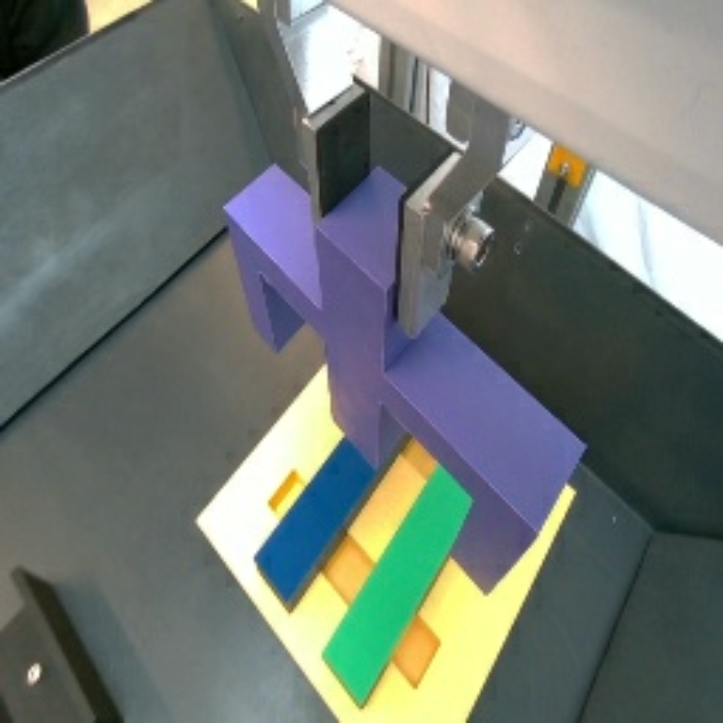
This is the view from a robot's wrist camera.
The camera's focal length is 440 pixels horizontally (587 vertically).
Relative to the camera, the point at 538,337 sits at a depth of 42 centimeters.
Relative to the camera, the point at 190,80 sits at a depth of 54 centimeters.
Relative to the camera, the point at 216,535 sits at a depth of 36 centimeters.
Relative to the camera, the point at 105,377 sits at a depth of 48 centimeters.
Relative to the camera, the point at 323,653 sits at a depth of 30 centimeters.
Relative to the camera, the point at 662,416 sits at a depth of 36 centimeters.
